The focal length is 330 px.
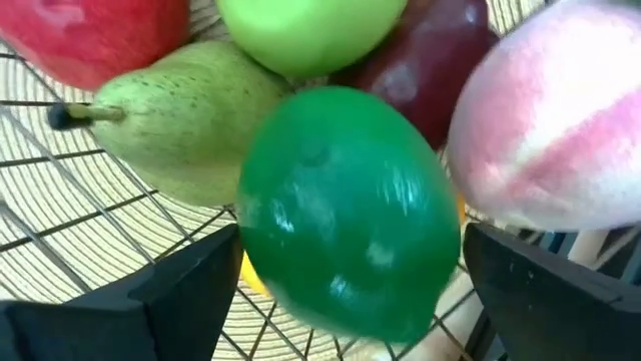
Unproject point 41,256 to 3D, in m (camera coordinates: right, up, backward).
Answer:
(-0.175, -0.046, -0.200)

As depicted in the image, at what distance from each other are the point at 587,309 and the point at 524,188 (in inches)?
1.86

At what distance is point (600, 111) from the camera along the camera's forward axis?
0.084 meters

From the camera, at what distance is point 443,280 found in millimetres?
90

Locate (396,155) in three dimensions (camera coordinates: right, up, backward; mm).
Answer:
(19, 7, -85)

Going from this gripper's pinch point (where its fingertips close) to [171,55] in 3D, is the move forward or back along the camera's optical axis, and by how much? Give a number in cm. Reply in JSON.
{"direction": "forward", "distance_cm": 2.7}

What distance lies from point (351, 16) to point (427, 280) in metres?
0.088

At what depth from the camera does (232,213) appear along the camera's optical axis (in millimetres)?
200

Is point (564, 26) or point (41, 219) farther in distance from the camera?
point (41, 219)

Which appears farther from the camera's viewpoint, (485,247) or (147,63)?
(147,63)

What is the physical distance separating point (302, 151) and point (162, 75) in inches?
2.34

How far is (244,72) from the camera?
0.435ft

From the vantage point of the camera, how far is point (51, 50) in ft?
0.423

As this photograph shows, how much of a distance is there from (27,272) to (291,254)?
212 millimetres

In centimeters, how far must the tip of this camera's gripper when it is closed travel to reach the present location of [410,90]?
6.8

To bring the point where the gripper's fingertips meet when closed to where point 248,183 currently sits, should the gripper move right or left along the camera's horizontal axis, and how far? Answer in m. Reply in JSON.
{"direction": "left", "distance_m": 0.033}

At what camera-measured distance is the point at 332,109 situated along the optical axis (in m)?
0.091

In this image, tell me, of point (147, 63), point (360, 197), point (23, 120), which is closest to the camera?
point (360, 197)

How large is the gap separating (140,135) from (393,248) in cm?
8.5

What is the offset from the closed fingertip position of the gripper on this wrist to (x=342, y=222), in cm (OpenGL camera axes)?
(-0.6, 0.9, 2.8)

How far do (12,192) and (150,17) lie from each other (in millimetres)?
151

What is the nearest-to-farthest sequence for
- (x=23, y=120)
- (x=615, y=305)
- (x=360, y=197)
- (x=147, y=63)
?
(x=615, y=305) < (x=360, y=197) < (x=147, y=63) < (x=23, y=120)

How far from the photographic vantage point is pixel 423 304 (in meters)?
0.088

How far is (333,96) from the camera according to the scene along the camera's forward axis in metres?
0.096

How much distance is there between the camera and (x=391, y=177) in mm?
82

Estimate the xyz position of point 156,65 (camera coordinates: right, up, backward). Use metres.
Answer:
(-0.061, 0.042, -0.118)

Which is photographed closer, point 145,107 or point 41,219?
point 145,107
